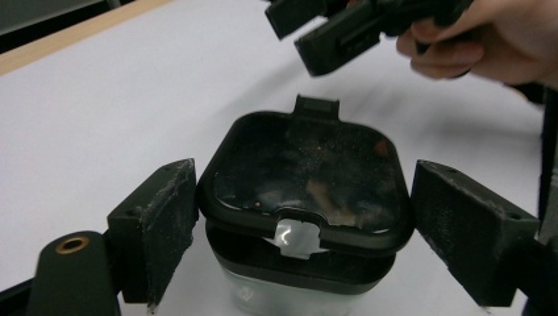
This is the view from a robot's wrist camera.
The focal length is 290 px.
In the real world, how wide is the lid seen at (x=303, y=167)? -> Something like 7.9cm.
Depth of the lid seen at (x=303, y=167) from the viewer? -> About 12.2cm from the camera.
